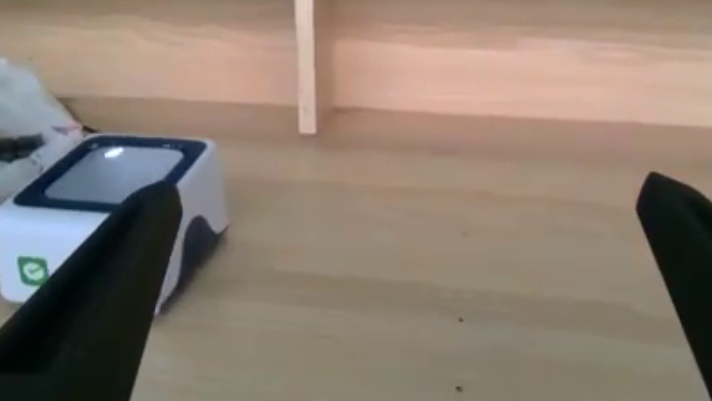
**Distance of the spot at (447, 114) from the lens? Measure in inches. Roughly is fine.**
26in

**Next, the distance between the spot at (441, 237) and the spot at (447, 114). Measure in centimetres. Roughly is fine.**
27cm

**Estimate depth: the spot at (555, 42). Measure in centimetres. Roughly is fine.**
62cm

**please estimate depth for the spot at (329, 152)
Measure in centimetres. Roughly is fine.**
57cm

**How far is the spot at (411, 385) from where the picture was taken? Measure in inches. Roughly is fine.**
11in

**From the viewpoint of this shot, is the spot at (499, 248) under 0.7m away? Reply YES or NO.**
YES

